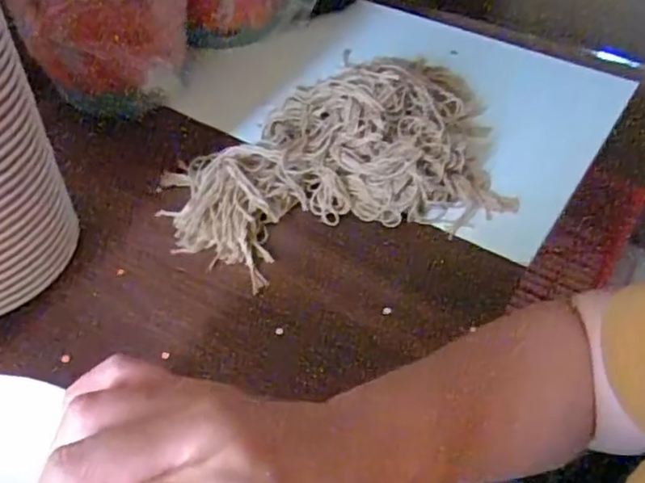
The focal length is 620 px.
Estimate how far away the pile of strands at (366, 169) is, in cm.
56.5
